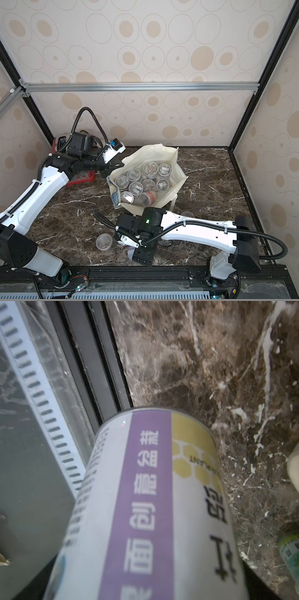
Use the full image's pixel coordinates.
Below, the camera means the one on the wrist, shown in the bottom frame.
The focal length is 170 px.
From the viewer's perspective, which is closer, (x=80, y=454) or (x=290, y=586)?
(x=80, y=454)

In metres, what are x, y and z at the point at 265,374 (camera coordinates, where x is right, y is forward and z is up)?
(0.125, 0.185, 0.077)

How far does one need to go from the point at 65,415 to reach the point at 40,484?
0.116 m

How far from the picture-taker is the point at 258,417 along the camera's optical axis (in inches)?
7.91

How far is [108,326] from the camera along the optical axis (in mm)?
179

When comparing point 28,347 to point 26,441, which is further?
point 26,441

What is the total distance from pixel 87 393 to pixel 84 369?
25 millimetres

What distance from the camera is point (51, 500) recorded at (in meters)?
0.263

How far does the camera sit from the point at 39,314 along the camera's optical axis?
175 mm

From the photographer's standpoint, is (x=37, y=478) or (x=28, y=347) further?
(x=37, y=478)

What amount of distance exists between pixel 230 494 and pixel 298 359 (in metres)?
0.163

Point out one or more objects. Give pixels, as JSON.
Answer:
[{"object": "purple jar", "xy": [152, 508]}]

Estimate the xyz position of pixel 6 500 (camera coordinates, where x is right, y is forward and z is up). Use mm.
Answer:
(-239, 271, -78)

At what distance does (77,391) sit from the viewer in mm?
202

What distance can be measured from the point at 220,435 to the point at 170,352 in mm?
109

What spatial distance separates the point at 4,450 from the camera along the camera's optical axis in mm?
238

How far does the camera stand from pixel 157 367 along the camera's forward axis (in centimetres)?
18.9

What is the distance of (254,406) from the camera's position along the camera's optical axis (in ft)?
0.647
